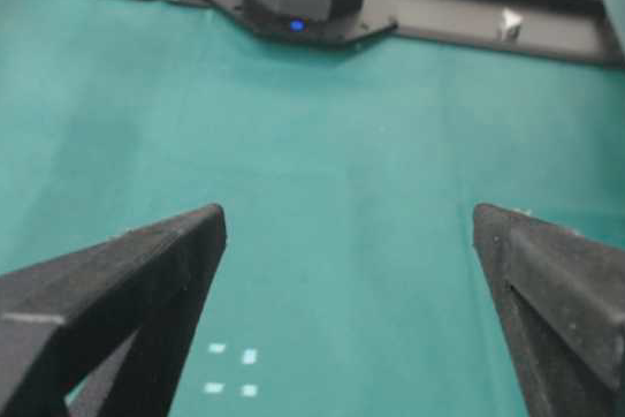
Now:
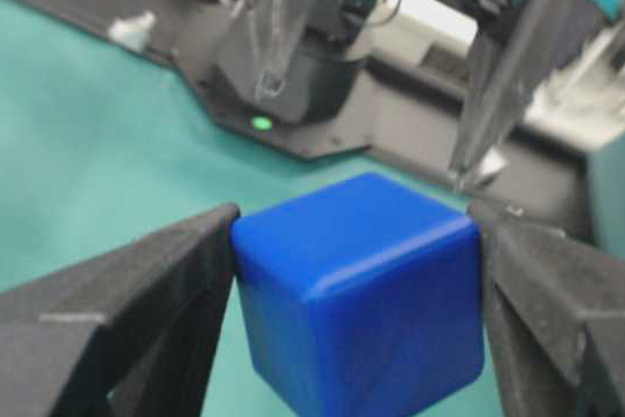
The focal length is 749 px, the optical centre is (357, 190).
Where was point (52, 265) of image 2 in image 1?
[153, 152]
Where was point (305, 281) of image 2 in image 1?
out of view
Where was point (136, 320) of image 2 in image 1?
on the gripper
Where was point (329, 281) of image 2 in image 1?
out of view
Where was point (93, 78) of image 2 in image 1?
[146, 27]
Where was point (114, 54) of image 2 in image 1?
[159, 8]
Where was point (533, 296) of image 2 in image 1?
on the gripper
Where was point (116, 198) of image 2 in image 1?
[191, 101]
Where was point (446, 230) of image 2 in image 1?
moved
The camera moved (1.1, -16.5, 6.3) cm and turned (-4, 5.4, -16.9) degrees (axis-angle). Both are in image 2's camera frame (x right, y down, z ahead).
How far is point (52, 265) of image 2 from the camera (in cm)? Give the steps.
In image 1: (153, 152)
Lens distortion: small
Corrected for the turn = (153, 152) rotated by (4, -5.4, 16.9) degrees = (103, 27)
Disparity in y = 27 - 265 = -238 px
Pixels from centre = 27 - 190 = -163 px
Depth = (focal length * move down - pixels from centre * move ahead) / disparity = (749 * (-16.5) - (-163) * 6.3) / (-238) = (-12358.5 - (-1026.9)) / (-238) = -11331.6 / (-238) = 47.6 cm
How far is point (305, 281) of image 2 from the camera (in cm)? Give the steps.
In image 1: out of view, so can't triangulate
Depth by eye: about 13.1 cm
